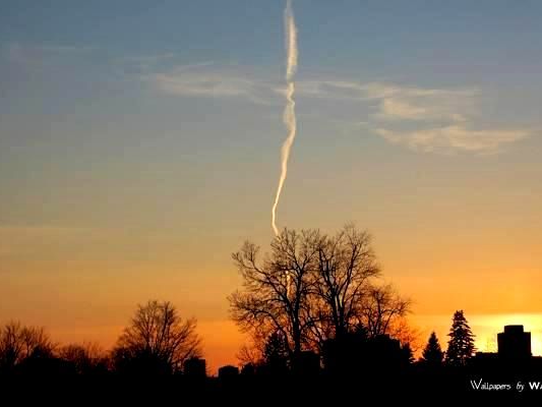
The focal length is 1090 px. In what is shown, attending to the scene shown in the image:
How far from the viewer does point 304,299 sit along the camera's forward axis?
77.2 m

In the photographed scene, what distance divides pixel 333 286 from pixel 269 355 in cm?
662

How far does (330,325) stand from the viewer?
76584 millimetres

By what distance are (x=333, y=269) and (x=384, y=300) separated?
4.56m

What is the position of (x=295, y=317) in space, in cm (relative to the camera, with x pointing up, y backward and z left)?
(-798, -7636, -170)

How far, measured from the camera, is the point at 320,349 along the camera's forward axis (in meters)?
74.3

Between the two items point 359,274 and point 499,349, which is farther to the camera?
point 359,274

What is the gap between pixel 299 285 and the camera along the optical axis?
3058 inches

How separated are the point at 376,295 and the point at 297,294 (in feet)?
19.7

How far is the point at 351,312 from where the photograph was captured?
77.1 meters

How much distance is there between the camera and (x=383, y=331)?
79.5 metres

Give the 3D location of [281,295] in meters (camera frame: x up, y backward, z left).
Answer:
(-6.49, -77.18, -0.72)

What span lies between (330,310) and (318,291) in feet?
5.32

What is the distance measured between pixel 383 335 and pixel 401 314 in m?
5.59

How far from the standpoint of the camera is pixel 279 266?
77748 mm

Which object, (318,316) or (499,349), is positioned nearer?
(499,349)

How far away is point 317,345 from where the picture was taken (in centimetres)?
7559

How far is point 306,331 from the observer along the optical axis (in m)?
76.2

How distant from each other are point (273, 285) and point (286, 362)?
19.3ft

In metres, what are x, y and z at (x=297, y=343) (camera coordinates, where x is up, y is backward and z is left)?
(-9.69, -75.86, -1.83)
